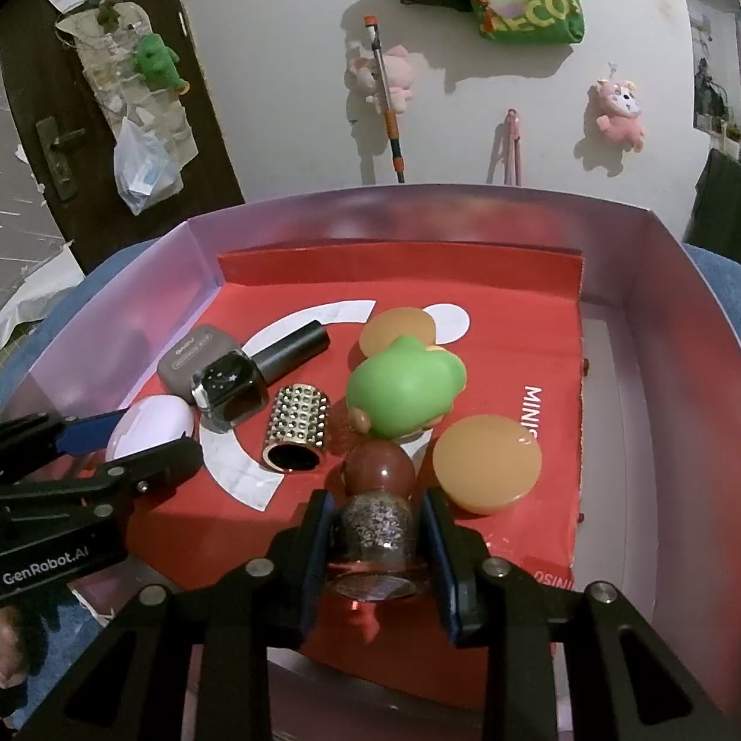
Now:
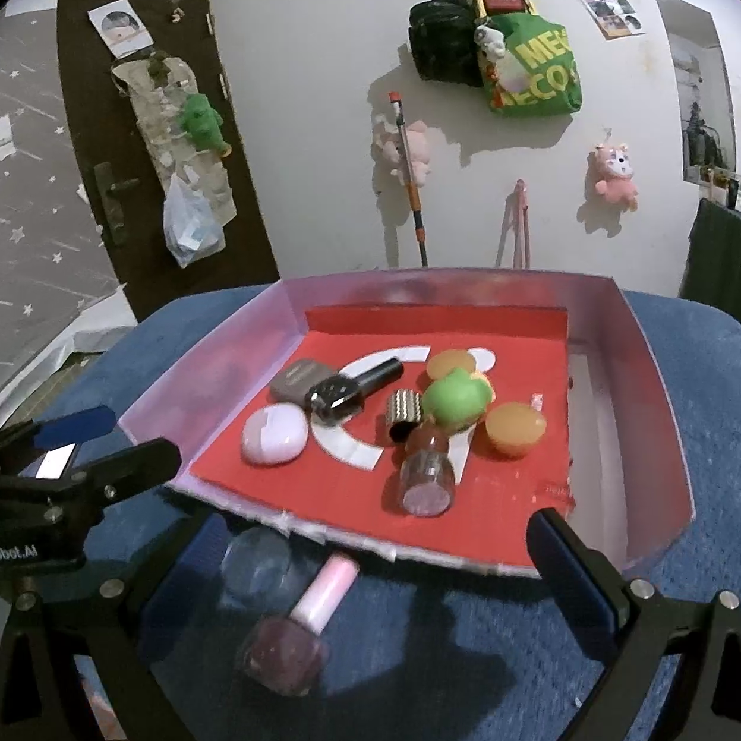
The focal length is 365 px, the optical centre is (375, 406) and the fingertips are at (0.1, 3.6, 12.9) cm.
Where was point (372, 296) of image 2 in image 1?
[307, 230]
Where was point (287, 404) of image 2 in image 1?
[169, 397]
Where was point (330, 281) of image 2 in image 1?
[251, 214]
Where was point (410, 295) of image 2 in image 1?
[358, 228]
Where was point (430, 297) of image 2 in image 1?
[385, 230]
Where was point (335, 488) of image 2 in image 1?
[207, 534]
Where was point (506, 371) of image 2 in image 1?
[487, 341]
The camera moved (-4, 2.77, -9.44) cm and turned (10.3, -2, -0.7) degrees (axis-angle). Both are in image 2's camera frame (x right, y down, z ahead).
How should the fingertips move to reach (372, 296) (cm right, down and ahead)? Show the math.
Same point in image 1: (307, 230)
Lens distortion: too large to triangulate
Estimated depth ≈ 33.1 cm
Right of the camera ≈ -0.2 cm
Down from the camera ≈ -10.4 cm
Offset = (right, down, depth) − fingertips = (-0.2, -10.4, 33.1) − (0.1, 3.6, 12.9) = (-0.3, -14.0, 20.2) cm
Between the fingers? no
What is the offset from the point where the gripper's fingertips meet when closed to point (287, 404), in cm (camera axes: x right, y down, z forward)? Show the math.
Same point in image 1: (169, 397)
Lens distortion: too large to triangulate
Estimated depth ≈ 26.2 cm
Right of the camera = (x − centre x) × depth / focal length = (287 − 375) × 26.2 / 365 = -6.3 cm
Down from the camera = (y − centre y) × depth / focal length = (404 − 406) × 26.2 / 365 = -0.1 cm
Offset = (right, down, depth) − fingertips = (-6.3, -0.1, 26.2) − (0.1, 3.6, 12.9) = (-6.4, -3.7, 13.3) cm
Between the fingers? no
